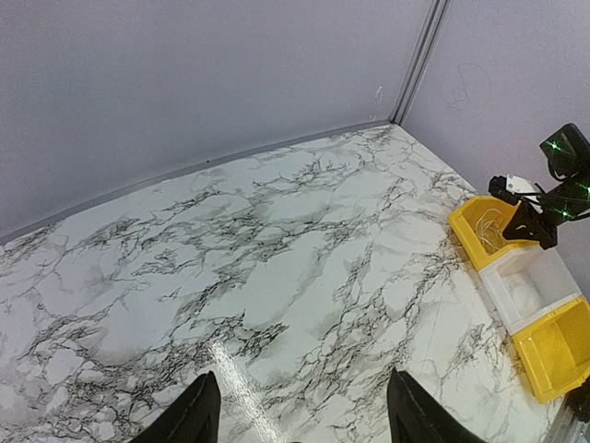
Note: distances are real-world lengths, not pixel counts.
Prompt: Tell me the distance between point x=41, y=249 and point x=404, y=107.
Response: 88.5 cm

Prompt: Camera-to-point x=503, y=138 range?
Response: 59.7 cm

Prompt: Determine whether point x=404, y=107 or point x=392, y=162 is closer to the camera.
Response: Point x=392, y=162

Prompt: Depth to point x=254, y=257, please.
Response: 43.3 cm

